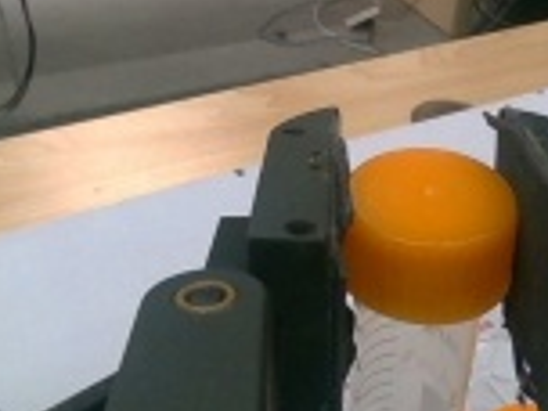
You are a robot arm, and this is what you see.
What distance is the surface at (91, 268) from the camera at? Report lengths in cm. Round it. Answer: 34 centimeters
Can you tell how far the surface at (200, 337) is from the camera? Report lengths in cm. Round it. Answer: 7 centimeters
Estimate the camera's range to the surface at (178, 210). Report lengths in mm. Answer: 371 millimeters
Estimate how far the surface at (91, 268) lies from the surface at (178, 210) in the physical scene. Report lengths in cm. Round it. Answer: 5 centimeters
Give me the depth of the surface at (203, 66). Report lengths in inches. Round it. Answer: 72 inches
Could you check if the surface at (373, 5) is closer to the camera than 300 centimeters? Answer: yep
